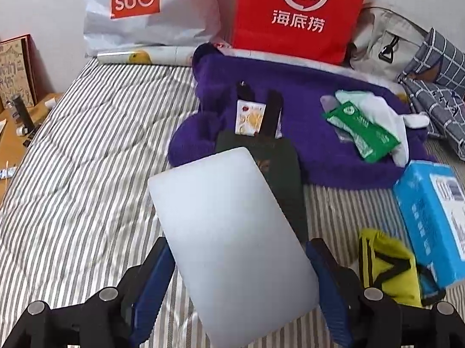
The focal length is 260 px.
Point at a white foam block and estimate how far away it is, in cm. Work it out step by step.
Location: (231, 242)
Endpoints: (177, 270), (288, 223)
Apparent span = sqrt((288 - 177)^2 + (270 - 223)^2) = 121 px
True span: about 4.9 cm
Distance from the camera = focal length * true span / apparent span = 260 * 4.9 / 121 = 10.5 cm
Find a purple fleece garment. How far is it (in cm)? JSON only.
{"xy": [286, 118], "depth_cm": 35.7}
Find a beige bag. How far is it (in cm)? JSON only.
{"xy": [380, 42], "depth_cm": 43.5}
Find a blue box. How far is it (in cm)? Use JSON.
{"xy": [440, 221], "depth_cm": 22.0}
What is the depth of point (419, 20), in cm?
37.5
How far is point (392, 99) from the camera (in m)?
0.407
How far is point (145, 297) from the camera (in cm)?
7.6
